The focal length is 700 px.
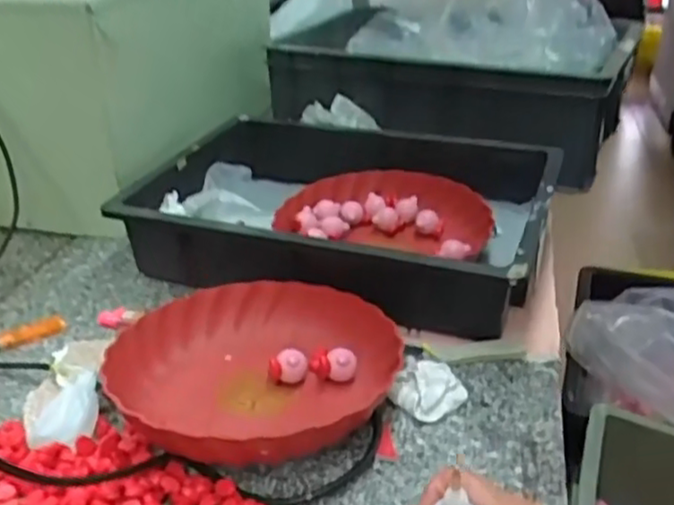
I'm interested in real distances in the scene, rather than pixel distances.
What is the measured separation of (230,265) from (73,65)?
35.6cm

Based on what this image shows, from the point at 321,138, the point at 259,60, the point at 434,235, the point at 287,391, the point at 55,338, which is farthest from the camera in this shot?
the point at 259,60

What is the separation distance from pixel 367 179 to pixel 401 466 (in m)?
0.400

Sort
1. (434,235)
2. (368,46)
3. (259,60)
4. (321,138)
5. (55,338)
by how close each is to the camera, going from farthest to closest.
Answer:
(259,60)
(368,46)
(321,138)
(434,235)
(55,338)

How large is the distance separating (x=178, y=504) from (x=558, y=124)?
607mm

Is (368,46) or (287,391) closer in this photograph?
(287,391)

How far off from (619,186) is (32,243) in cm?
237.0

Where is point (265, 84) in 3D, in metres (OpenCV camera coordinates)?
(-0.127, -0.300, 1.256)

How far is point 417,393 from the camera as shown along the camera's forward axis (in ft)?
1.930

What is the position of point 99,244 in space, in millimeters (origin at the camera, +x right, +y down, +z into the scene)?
(-304, -10, 900)

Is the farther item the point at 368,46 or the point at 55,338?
the point at 368,46

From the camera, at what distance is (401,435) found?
0.571 meters

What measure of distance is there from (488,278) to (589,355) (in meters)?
0.400

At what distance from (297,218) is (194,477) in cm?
36.5

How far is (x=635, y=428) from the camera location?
2.845ft

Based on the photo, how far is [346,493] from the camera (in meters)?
0.519

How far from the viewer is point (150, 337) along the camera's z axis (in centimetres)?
64.9

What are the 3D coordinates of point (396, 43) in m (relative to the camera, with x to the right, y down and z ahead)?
(0.096, -0.336, 1.128)

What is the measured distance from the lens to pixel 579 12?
0.929 m

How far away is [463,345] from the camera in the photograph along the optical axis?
65.5 cm

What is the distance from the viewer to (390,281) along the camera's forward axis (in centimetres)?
65.1

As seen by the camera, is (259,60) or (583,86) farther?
(259,60)

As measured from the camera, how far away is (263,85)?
4.163 feet
